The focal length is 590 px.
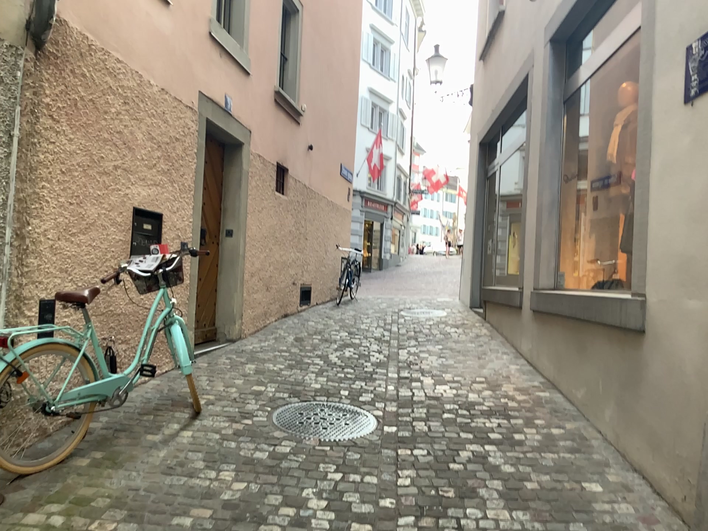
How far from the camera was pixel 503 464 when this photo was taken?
3219mm

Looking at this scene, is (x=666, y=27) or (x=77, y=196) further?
(x=77, y=196)

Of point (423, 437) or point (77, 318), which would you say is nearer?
point (77, 318)

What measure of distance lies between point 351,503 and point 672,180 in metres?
2.23

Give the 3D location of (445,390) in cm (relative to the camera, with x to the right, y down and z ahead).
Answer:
(77, 98, 464)

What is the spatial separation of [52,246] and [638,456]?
3.41 metres

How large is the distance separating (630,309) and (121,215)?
10.7 feet

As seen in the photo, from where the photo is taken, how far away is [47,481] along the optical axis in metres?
2.74

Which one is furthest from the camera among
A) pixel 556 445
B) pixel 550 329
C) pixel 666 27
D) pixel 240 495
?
pixel 550 329

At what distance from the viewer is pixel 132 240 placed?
4082 mm

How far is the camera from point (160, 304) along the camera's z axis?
3.67m

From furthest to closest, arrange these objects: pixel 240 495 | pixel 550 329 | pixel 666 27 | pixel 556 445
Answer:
1. pixel 550 329
2. pixel 556 445
3. pixel 666 27
4. pixel 240 495

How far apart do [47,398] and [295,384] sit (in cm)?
200

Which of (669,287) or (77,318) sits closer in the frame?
(669,287)

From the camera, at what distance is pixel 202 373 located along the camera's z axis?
4852 mm

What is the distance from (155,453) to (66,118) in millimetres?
1936

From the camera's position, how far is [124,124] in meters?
3.95

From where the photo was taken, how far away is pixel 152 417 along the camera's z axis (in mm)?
3650

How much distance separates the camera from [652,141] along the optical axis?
320 cm

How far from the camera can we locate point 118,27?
3.83 m

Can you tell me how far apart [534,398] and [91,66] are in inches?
149

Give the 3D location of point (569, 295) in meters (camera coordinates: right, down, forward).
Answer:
(1.66, 0.23, 4.40)

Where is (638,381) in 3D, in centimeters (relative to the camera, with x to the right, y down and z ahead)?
(159, 64, 323)
